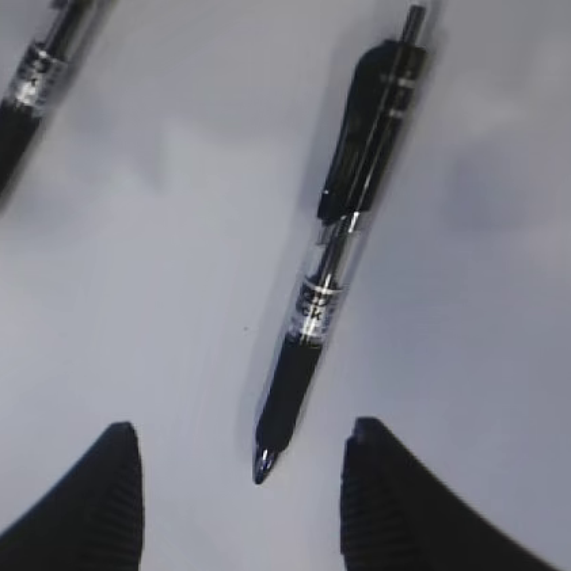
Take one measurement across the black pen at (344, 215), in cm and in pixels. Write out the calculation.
Actual size ≈ 13.8 cm
Edges: (264, 481), (397, 40)
Apparent size = √((397 - 264)² + (481 - 40)²) = 461 px
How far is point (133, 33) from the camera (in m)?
0.186
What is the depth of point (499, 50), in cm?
16.7
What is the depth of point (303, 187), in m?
0.190
